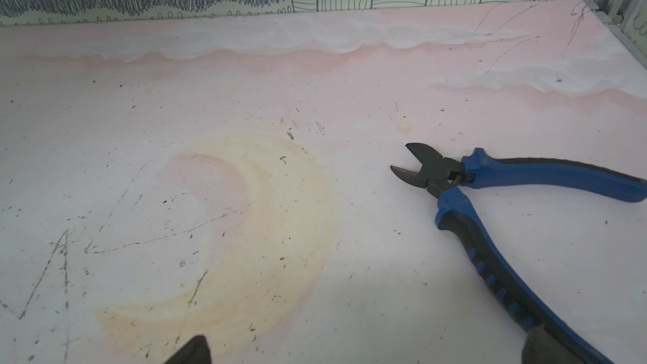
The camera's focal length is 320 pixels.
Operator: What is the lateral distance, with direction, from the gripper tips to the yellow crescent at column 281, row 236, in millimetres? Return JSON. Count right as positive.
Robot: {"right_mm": -51}
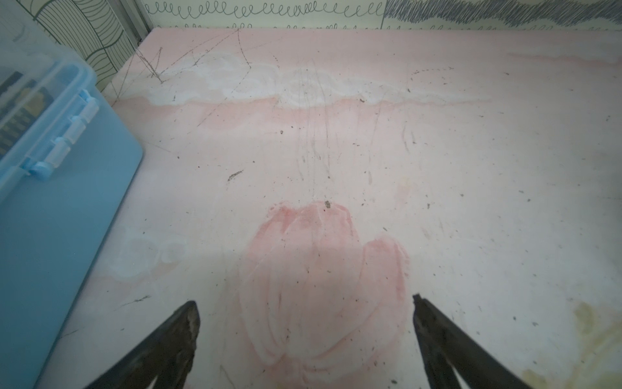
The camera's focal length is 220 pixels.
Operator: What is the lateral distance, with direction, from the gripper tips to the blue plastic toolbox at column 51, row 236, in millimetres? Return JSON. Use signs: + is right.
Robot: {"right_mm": -141}
